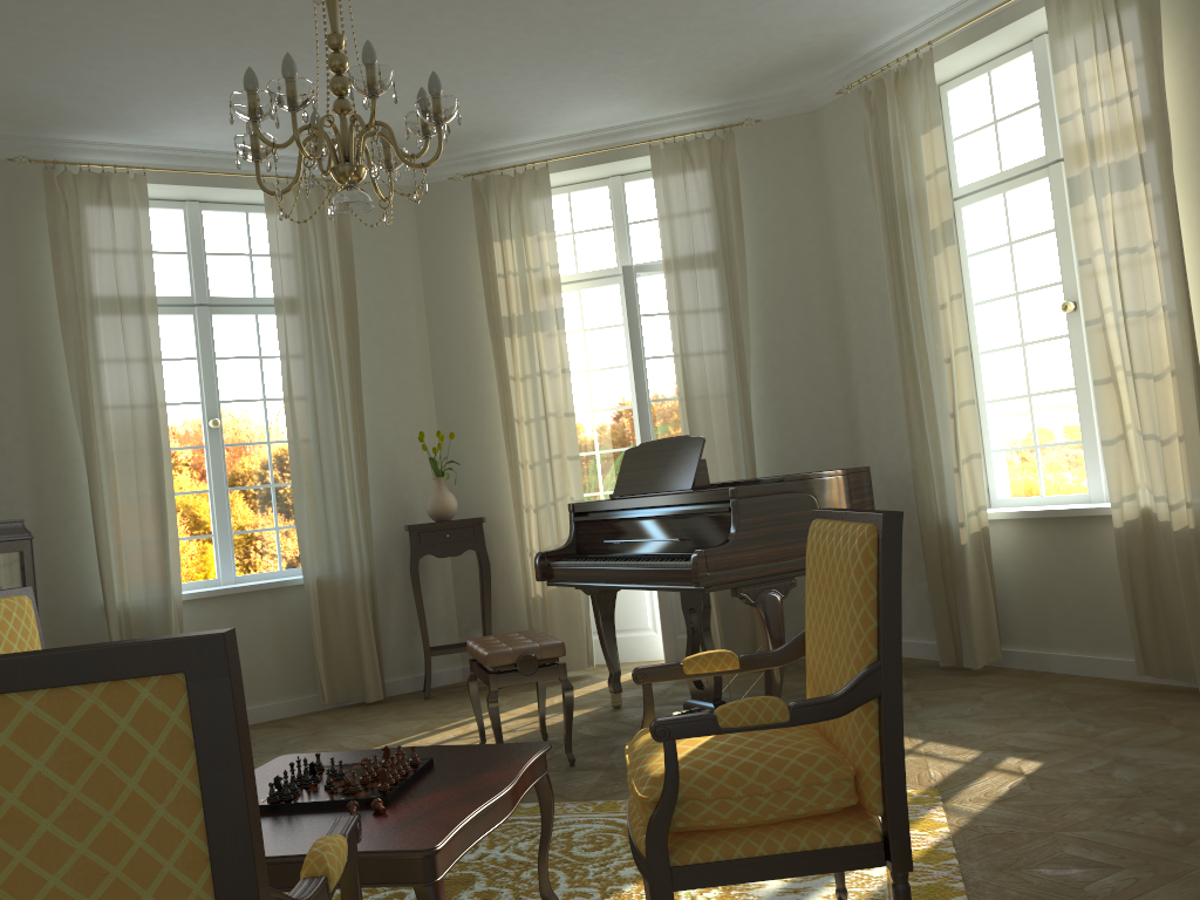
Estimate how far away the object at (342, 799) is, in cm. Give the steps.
Opposite edges: (260, 814), (433, 768)
Actual span ~ 47.2 cm
Apparent span = sqrt((433 - 260)**2 + (814 - 768)**2) = 179 px
Focal length ~ 1040 px
Distance = focal length * actual span / apparent span = 1040 * 47.2 / 179 = 274.2 cm
